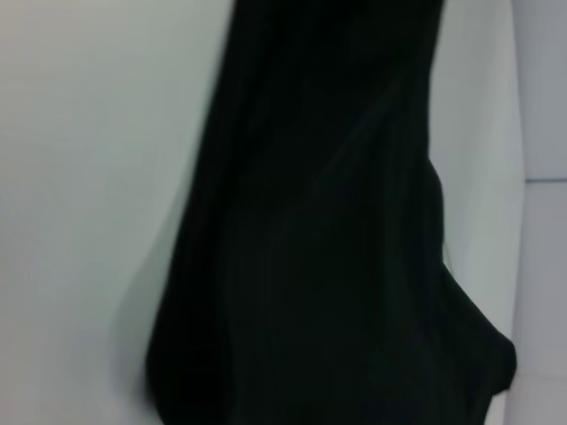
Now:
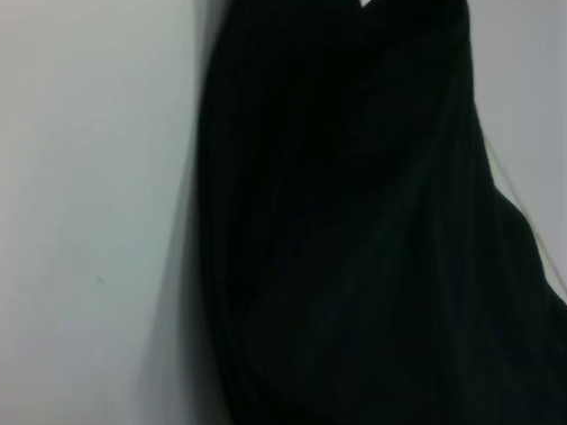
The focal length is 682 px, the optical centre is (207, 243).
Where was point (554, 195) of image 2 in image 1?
[457, 190]
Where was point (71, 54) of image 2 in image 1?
out of view
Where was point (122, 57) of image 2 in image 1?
out of view
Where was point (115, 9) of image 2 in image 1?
out of view
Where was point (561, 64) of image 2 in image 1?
[483, 86]
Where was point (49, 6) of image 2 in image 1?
out of view
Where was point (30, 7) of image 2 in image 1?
out of view
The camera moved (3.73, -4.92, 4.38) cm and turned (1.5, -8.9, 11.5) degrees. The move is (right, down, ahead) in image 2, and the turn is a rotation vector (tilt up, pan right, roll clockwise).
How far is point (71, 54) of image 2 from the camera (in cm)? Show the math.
In image 1: out of view, so can't triangulate
Depth by eye ≈ 17.0 cm
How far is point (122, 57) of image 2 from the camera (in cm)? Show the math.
In image 1: out of view, so can't triangulate
Depth by eye ≈ 18.5 cm
